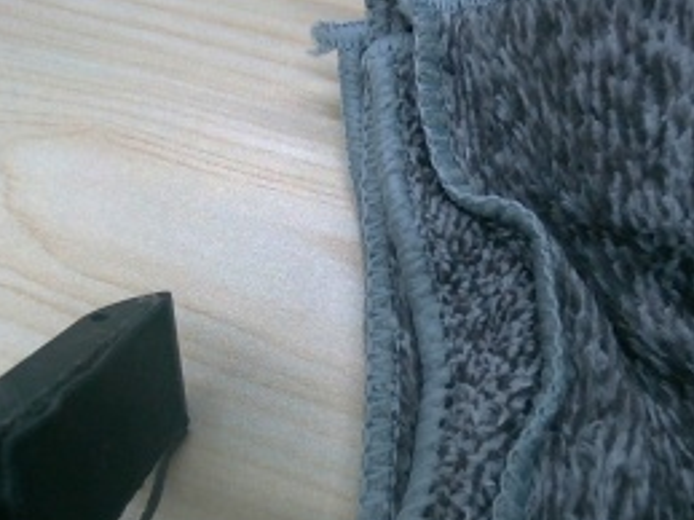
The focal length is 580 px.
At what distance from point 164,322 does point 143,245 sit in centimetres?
4.1

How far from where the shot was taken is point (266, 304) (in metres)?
0.109

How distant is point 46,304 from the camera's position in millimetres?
110

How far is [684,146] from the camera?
81 millimetres

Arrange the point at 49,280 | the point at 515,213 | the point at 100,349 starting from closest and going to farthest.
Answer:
1. the point at 100,349
2. the point at 515,213
3. the point at 49,280

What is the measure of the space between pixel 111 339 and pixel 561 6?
80 millimetres

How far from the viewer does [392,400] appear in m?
0.084

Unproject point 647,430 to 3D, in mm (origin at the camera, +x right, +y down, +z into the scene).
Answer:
(43, 24, 78)

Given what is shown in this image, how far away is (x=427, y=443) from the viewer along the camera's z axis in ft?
0.261

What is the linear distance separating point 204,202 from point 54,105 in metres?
0.043

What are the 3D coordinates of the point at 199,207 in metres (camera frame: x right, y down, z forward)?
(-0.029, -0.010, 0.120)

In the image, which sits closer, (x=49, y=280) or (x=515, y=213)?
(x=515, y=213)

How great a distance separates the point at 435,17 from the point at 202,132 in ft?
0.183

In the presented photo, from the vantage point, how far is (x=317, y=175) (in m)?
0.123

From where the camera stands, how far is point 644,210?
0.083 meters

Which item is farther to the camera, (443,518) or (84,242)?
(84,242)

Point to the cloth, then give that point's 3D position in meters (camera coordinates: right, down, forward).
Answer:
[647,223], at (0.045, -0.005, 0.083)

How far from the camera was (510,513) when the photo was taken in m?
0.072
